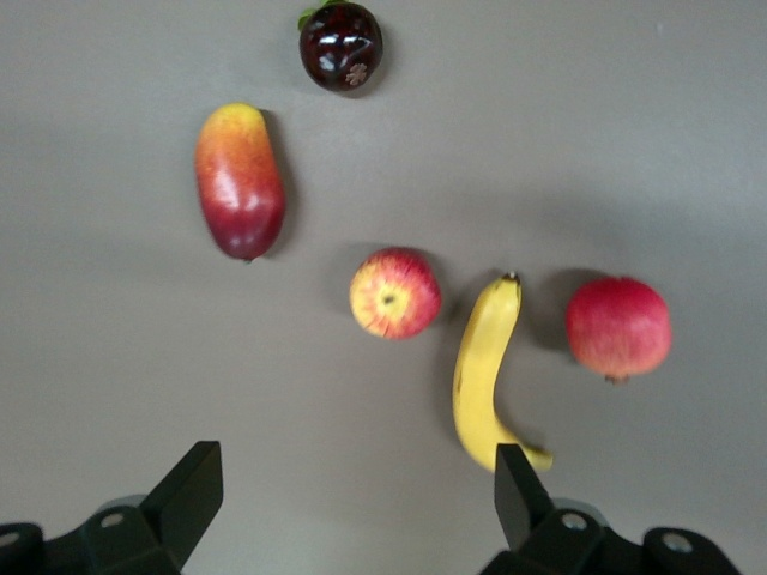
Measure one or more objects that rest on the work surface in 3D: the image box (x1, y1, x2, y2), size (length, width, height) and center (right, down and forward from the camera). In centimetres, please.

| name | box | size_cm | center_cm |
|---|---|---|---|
| red pomegranate | [566, 277, 672, 383] | [7.1, 7.1, 7.3] | [17.9, 2.6, 36.7] |

